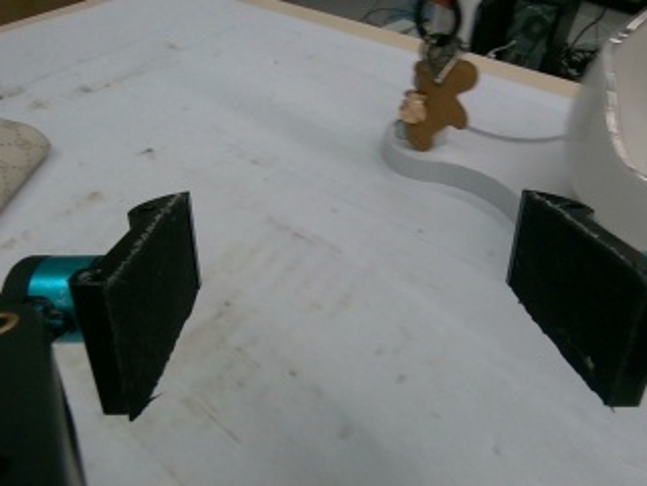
Looking at the gingerbread-man charm at [437, 108] and pixel [118, 59], what sits nearer the lens is the gingerbread-man charm at [437, 108].
The estimated depth of pixel [94, 53] from the camera is forty-one centimetres.
The camera sees pixel [221, 209] at a depth of twenty-five centimetres.
